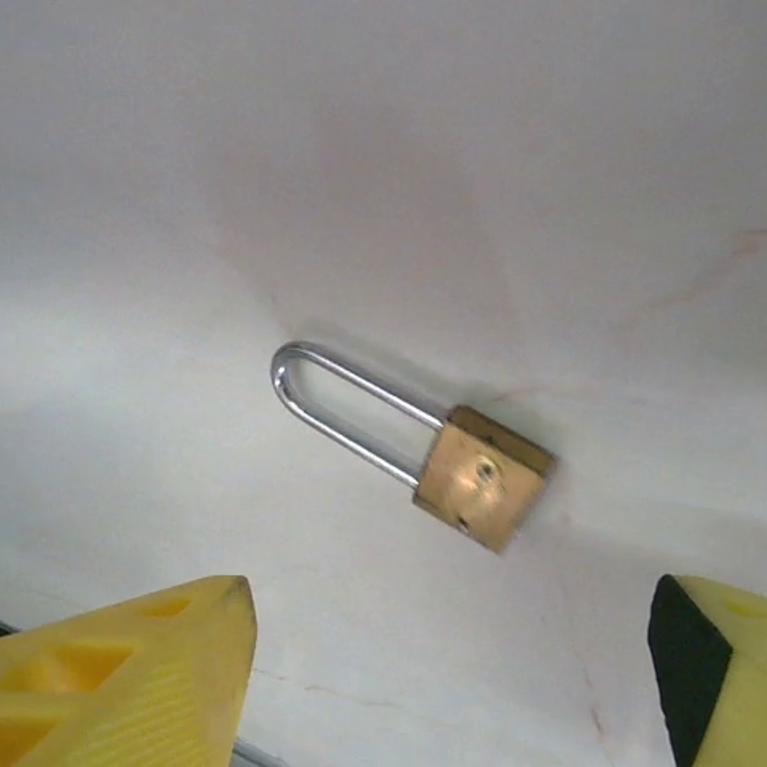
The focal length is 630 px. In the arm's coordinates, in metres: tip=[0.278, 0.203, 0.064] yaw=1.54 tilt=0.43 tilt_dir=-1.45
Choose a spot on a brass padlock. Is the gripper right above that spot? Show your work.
Brass padlock: at (483, 481)
Going straight down, the gripper lands at: (560, 421)
Gap right in the picture: about -0.013 m
Gap up in the picture: about -0.013 m
Picture right, in the arm's axes = (cos(yaw), sin(yaw)) = (cos(1.54), sin(1.54)) = (0.031, 1.000)
Picture up, in the arm's axes = (-sin(yaw), cos(yaw)) = (-1.000, 0.031)
Move = gap right * picture right + gap up * picture up = -0.013 * (0.031, 1.000) + (-0.013) * (-1.000, 0.031) = (0.013, -0.013) m
Target = tip + move = (0.278, 0.203) + (0.013, -0.013) = (0.291, 0.190) m
Distance to move = sqrt(0.013^2 + (-0.013)^2) = 0.018 m
Lined up (within 0.02 m)? 0.018 < 0.02, so yes
